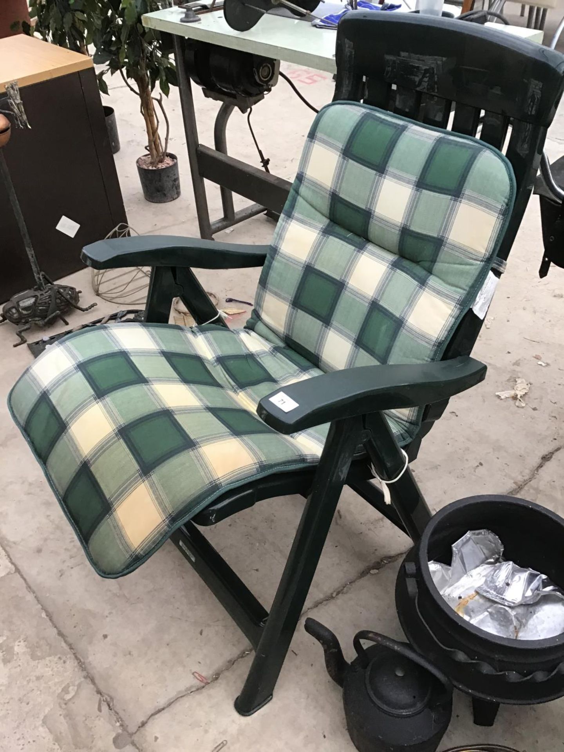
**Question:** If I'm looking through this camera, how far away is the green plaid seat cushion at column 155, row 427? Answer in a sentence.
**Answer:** Looking through the camera, the green plaid seat cushion at column 155, row 427 is about 58.9 inches away.

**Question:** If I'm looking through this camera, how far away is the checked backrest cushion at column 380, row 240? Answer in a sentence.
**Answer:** Looking through the camera, the checked backrest cushion at column 380, row 240 is about 65.3 inches away.

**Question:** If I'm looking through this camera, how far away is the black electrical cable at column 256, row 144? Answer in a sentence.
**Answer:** Looking through the camera, the black electrical cable at column 256, row 144 is about 111.8 inches away.

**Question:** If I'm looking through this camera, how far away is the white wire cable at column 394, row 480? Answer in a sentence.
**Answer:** Looking through the camera, the white wire cable at column 394, row 480 is about 60.2 inches away.

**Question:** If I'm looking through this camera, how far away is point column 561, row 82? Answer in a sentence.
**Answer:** Looking through the camera, point column 561, row 82 is about 54.1 inches away.

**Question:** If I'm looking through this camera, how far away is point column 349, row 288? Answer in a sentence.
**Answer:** Looking through the camera, point column 349, row 288 is about 66.6 inches away.

